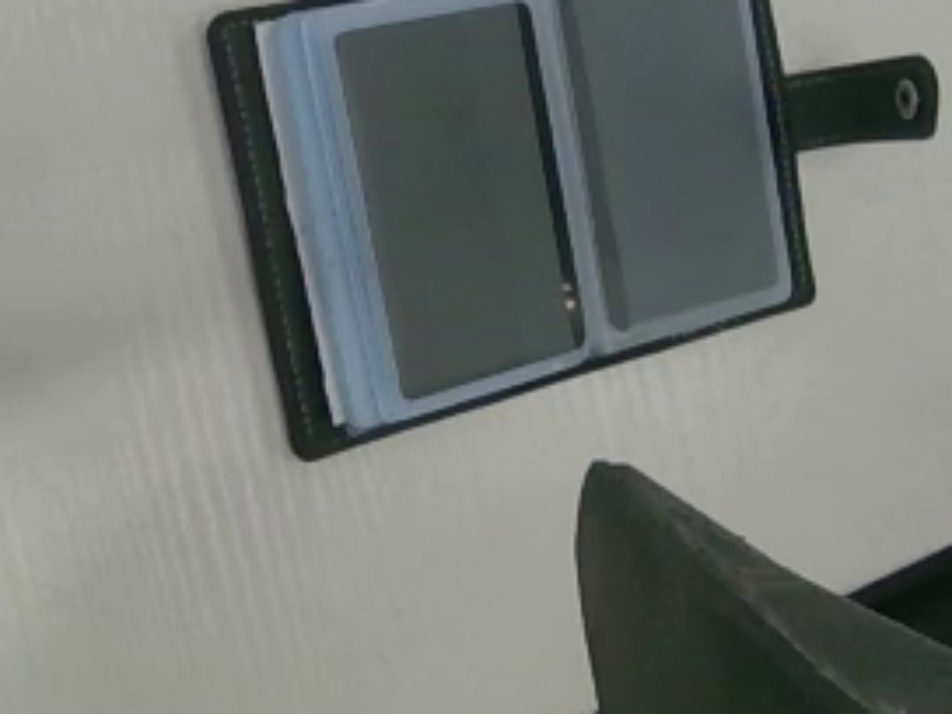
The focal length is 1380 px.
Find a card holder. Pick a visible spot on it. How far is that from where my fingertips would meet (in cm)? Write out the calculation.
Where the fingertips would meet: pixel (260, 477), depth: about 15.0 cm
Card holder: pixel (516, 176), depth: about 32.7 cm
Forward = object depth - fingertip depth = 32.7 - 15.0 = 17.7 cm
Right of the fingertips: about 5.6 cm
Down from the fingertips: about -5.2 cm
Straight-line distance = sqrt(forward^2 + right^2 + down^2) = sqrt(17.7^2 + 5.6^2 + (-5.2)^2) = 19.3 cm
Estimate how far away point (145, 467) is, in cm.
30.5
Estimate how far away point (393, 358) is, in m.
0.317
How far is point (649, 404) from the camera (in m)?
0.357
